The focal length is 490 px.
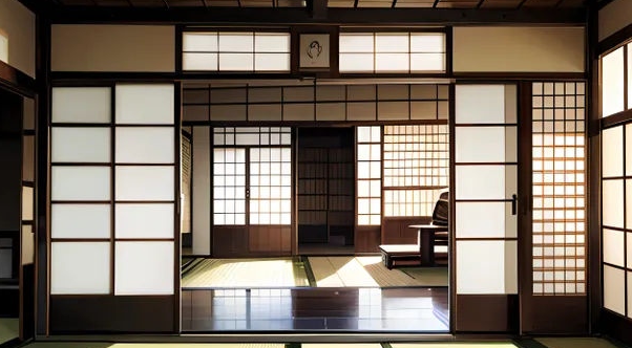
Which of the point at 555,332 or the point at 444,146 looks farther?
the point at 444,146

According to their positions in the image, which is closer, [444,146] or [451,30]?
[451,30]

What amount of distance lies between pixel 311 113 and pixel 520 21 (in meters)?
4.48

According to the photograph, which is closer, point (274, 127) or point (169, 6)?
point (169, 6)

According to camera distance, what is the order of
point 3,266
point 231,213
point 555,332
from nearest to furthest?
point 555,332, point 3,266, point 231,213

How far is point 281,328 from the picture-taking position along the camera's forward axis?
372 cm

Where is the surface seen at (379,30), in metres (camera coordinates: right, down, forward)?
(0.49, -1.11, 3.87)

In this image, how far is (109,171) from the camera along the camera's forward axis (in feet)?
12.3

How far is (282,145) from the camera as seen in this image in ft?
26.9

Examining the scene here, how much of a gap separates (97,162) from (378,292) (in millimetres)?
3014

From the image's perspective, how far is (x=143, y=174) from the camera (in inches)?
148

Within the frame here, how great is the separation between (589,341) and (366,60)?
8.67 feet

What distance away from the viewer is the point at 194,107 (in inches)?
314

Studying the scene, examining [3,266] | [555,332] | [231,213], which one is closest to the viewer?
[555,332]

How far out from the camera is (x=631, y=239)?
3.37 metres

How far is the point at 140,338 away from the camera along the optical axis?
3.58 meters

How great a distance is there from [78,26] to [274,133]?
4.61 meters

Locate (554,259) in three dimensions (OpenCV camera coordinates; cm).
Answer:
(182, 65, 374)

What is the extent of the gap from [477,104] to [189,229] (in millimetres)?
6714

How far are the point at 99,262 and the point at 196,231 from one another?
4283mm

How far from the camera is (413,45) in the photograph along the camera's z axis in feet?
12.7

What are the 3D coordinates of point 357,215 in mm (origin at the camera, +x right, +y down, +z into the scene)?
(696, 698, 8229)

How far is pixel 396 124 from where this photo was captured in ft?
26.5
